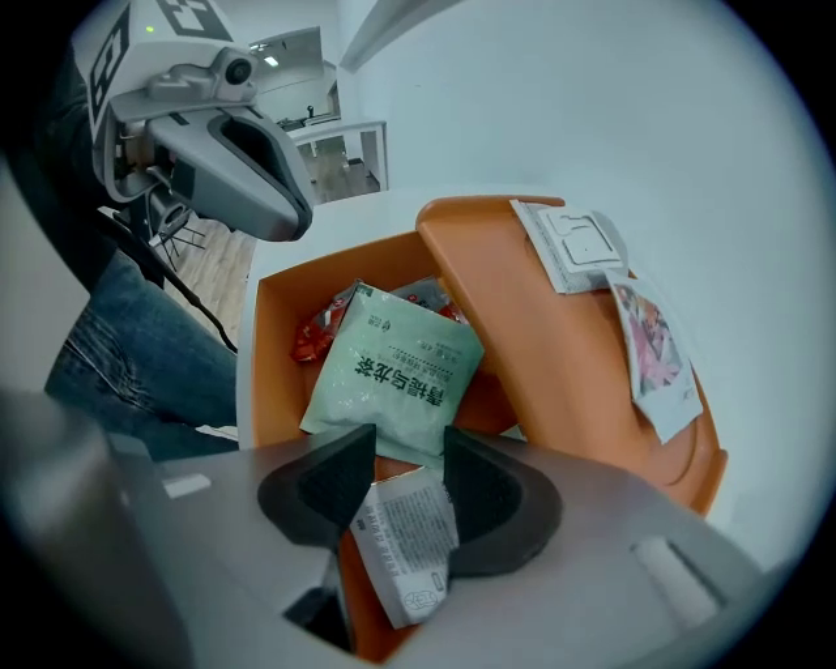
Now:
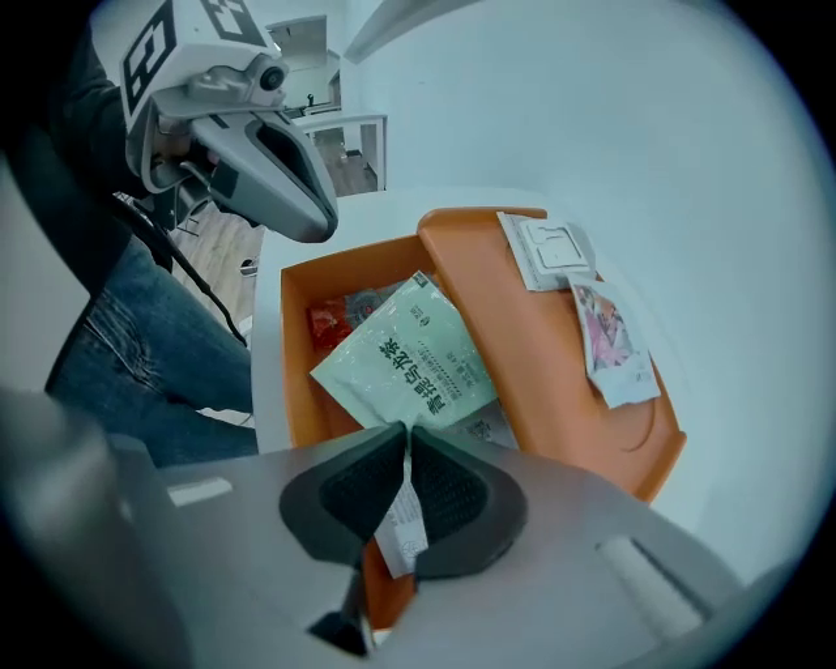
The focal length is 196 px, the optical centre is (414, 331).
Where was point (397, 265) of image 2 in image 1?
[395, 268]
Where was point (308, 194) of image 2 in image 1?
[278, 187]
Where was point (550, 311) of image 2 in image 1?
[586, 319]
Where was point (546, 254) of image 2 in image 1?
[574, 247]
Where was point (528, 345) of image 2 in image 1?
[563, 366]
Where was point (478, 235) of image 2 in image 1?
[490, 228]
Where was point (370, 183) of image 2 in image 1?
[372, 189]
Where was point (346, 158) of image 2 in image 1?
[348, 167]
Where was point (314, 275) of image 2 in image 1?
[297, 282]
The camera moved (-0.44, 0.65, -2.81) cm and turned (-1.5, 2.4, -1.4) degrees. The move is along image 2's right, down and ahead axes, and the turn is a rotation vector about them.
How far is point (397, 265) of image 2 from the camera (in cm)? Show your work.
Match in image 1: (395, 268)
Lens distortion: small
Without the rotation = (395, 268) rotated by (1.5, -2.4, 1.4) degrees = (388, 261)
Disparity in x = 388 - 397 = -9 px, too small to triangulate
Depth ≈ 17.2 cm
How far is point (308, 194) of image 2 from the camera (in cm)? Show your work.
Match in image 1: (278, 187)
Lens distortion: too large to triangulate
Depth ≈ 9.9 cm
